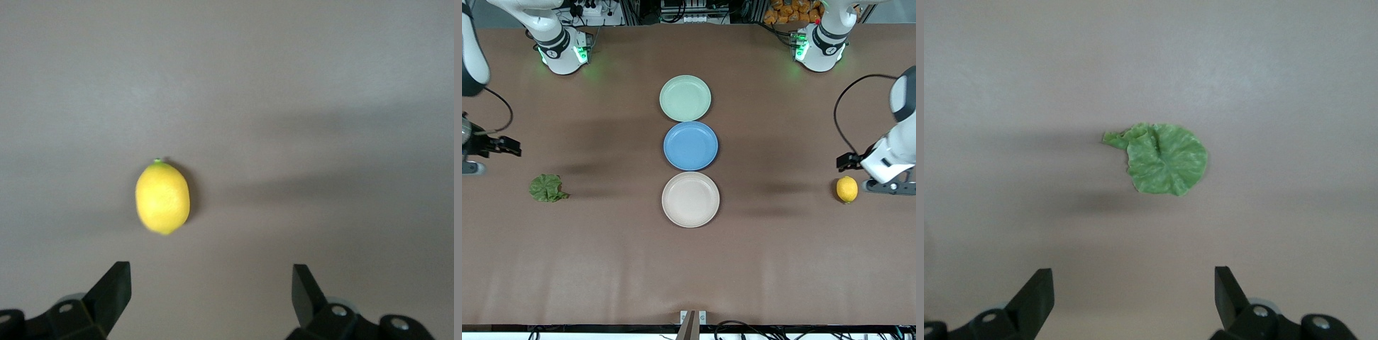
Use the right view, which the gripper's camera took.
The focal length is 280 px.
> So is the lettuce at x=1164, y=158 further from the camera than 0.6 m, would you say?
No.
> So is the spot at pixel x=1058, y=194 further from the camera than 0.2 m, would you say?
Yes.
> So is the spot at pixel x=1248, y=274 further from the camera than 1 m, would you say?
No.
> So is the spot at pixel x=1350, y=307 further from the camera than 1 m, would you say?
No.
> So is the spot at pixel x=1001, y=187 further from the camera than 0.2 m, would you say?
Yes.
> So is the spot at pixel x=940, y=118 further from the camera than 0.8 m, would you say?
No.
